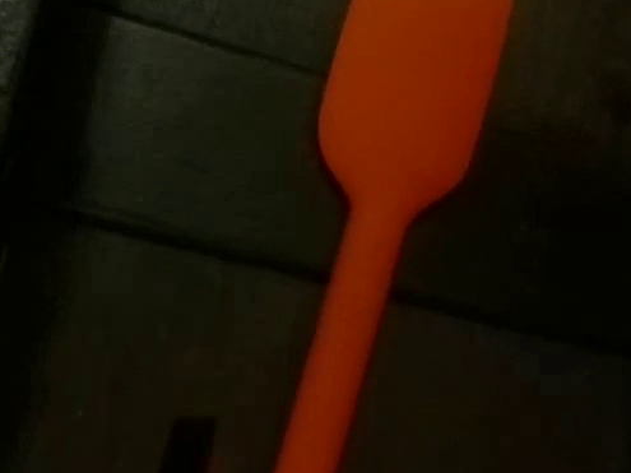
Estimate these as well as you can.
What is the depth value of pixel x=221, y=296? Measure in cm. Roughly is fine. Looks like 31cm.
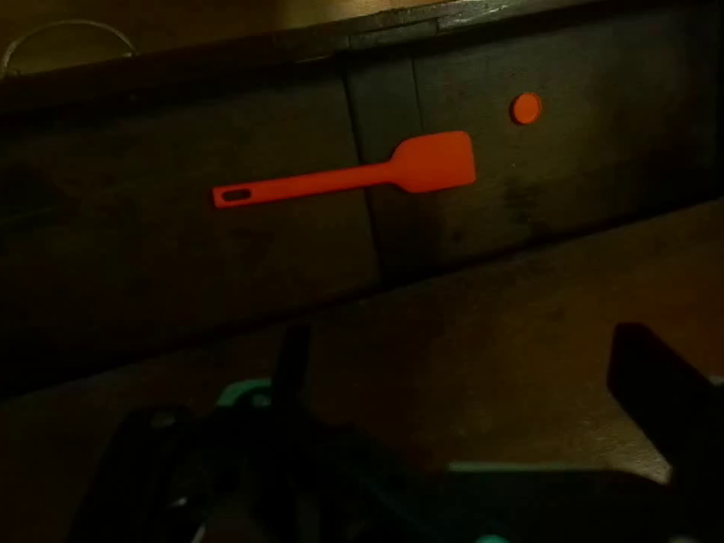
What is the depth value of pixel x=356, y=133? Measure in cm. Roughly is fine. Looks like 54cm.
